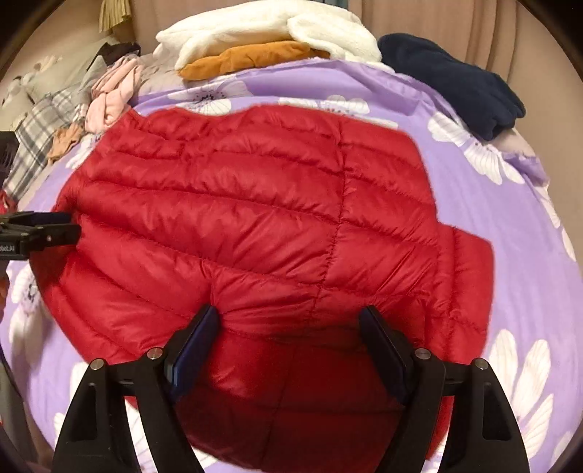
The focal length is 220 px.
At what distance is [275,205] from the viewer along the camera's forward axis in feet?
0.395

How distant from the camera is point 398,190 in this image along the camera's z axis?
132 mm

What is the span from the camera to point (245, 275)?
110 mm

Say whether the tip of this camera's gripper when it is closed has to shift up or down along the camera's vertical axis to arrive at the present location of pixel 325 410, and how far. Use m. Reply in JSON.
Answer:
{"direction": "down", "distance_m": 0.033}

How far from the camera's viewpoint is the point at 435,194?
0.209m

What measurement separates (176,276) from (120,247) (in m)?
0.050

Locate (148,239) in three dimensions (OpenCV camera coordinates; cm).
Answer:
(-8.9, -0.6, 12.0)

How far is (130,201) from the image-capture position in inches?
4.85

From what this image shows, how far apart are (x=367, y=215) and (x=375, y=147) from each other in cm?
7.0

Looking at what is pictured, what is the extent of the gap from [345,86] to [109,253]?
432 millimetres

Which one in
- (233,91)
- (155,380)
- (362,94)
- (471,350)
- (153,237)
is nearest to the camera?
(155,380)

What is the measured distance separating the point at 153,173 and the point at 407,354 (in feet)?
0.599

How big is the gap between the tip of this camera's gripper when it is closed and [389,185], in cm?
10.2

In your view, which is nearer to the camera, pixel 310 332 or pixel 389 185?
pixel 310 332

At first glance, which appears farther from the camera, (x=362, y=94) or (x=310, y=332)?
(x=362, y=94)

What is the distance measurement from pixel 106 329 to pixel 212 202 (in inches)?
4.09

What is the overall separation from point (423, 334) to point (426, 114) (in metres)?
0.408

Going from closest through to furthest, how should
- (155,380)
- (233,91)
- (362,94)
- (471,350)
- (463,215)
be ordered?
(155,380) → (471,350) → (463,215) → (362,94) → (233,91)

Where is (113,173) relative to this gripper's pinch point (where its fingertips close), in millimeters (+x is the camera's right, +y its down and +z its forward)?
(-152, -102, 9)

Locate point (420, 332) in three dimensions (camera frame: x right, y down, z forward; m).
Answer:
(0.067, 0.042, 0.096)

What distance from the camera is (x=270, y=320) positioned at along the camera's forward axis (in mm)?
104

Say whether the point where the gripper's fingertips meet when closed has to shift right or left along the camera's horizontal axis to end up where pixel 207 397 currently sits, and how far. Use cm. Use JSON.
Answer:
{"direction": "left", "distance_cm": 3.9}

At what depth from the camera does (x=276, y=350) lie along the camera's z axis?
0.097m

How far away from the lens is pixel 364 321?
99 mm

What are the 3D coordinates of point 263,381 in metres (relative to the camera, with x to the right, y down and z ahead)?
(-0.012, 0.058, 0.087)

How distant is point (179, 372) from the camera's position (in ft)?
0.205

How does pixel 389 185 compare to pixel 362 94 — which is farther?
pixel 362 94
